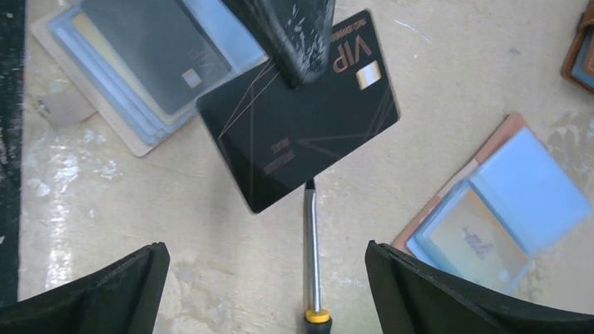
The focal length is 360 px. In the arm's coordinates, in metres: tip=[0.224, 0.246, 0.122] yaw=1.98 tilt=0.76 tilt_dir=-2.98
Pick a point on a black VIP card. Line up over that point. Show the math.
Black VIP card: pixel (299, 145)
Going straight down, the gripper lands at: (232, 196)
Error right in the picture ≈ 0.014 m
Error up in the picture ≈ 0.037 m
Picture right, in the arm's axes = (cos(yaw), sin(yaw)) = (cos(1.98), sin(1.98)) = (-0.398, 0.917)
Picture up, in the arm's axes = (-sin(yaw), cos(yaw)) = (-0.917, -0.398)
Move = error right × picture right + error up × picture up = 0.014 × (-0.398, 0.917) + 0.037 × (-0.917, -0.398) = (-0.040, -0.002) m
New position = tip + move = (0.224, 0.246) + (-0.040, -0.002) = (0.184, 0.244) m
Length of the move = √((-0.040)² + (-0.002)²) = 0.040 m
Lined up before the move (within 0.02 m)? 0.040 ≥ 0.02, so no
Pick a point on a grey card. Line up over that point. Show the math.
Grey card: pixel (149, 35)
Going straight down, the gripper lands at: (232, 196)
Error right in the picture ≈ -0.053 m
Error up in the picture ≈ 0.106 m
Picture right, in the arm's axes = (cos(yaw), sin(yaw)) = (cos(1.98), sin(1.98)) = (-0.398, 0.917)
Picture up, in the arm's axes = (-sin(yaw), cos(yaw)) = (-0.917, -0.398)
Move = error right × picture right + error up × picture up = -0.053 × (-0.398, 0.917) + 0.106 × (-0.917, -0.398) = (-0.076, -0.091) m
New position = tip + move = (0.224, 0.246) + (-0.076, -0.091) = (0.148, 0.155) m
Length of the move = √((-0.076)² + (-0.091)²) = 0.119 m
Lined up before the move (within 0.02 m)? 0.119 ≥ 0.02, so no
